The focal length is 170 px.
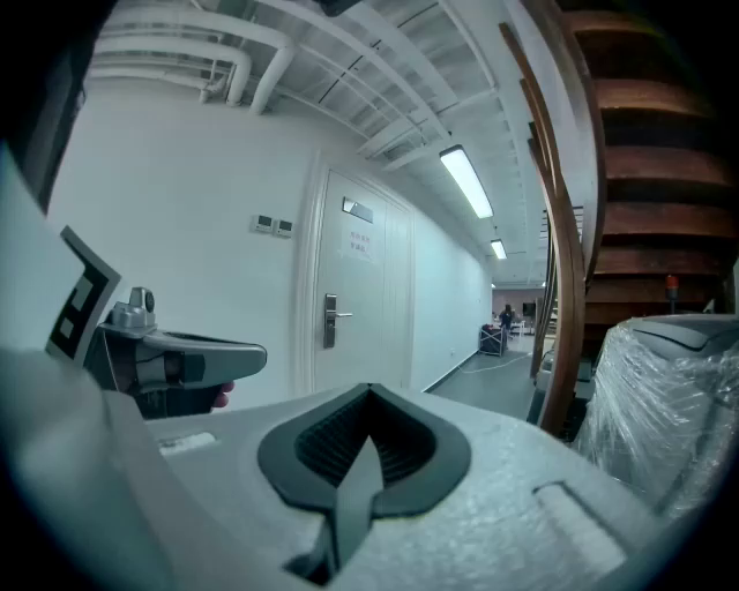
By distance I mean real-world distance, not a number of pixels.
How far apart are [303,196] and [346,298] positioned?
66.5 cm

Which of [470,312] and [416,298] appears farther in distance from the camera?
[470,312]

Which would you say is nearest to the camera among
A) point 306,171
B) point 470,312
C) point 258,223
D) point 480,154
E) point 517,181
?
point 258,223

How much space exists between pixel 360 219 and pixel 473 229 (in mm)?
2442

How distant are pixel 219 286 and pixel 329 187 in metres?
0.85

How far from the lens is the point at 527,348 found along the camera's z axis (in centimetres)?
298.1

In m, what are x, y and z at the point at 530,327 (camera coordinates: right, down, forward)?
(3.497, 0.707, 3.005)

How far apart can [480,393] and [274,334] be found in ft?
7.31

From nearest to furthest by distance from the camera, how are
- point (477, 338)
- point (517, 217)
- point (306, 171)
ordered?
point (306, 171) < point (517, 217) < point (477, 338)

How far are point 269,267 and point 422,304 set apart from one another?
4.484ft

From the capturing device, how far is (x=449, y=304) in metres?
2.14

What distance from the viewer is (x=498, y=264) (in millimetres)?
3463

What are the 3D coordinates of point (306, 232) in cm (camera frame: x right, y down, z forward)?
(-35.6, -34.6, 90.3)

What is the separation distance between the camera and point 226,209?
2.045ft

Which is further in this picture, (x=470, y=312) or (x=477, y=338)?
(x=477, y=338)

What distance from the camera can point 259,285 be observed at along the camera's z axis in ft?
2.45

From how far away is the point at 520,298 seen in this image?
3.24 meters

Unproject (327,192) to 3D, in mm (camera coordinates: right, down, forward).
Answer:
(-275, -649, 990)

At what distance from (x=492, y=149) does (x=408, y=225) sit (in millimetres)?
1082

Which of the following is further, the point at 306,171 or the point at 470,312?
the point at 470,312

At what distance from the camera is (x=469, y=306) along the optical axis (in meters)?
2.72

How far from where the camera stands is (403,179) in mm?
1534

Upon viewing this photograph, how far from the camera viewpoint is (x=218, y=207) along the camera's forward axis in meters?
0.60
